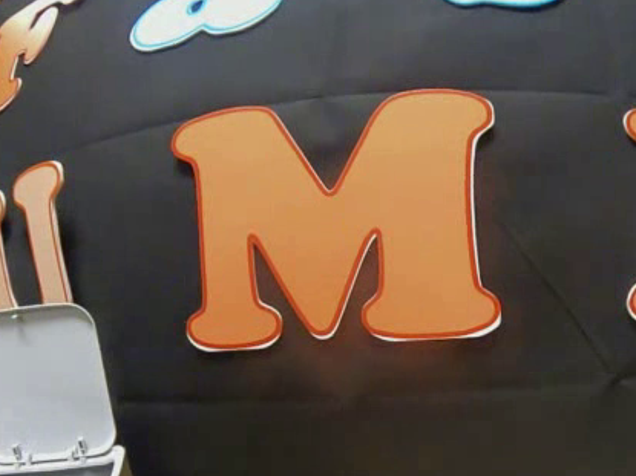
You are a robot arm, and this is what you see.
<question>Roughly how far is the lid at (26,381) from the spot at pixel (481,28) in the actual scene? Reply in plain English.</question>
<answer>Straight line: 70.5 centimeters.</answer>
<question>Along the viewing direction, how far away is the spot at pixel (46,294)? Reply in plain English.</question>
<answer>The camera is 59.1 centimeters from the spot at pixel (46,294).</answer>
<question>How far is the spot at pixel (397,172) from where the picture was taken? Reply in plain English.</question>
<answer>Roughly 54.2 centimeters.</answer>
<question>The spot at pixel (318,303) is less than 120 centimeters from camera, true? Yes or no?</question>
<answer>Yes.</answer>
